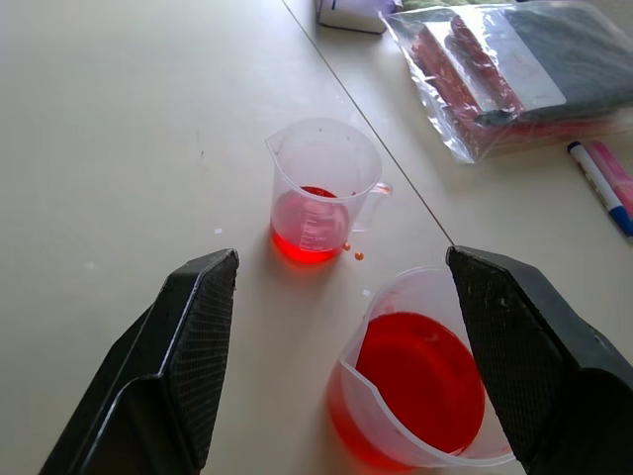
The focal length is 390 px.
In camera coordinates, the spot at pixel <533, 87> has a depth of 40 centimetres.
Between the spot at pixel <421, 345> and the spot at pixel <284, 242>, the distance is 12 centimetres.
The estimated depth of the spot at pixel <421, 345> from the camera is 25 centimetres.
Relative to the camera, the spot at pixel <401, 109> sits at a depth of 44 centimetres.
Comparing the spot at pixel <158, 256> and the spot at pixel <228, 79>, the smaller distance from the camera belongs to the spot at pixel <158, 256>.
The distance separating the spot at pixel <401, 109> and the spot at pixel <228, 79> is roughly 19 centimetres.
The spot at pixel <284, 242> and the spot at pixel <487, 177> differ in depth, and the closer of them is the spot at pixel <284, 242>.
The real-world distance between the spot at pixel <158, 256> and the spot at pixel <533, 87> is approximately 40 centimetres.
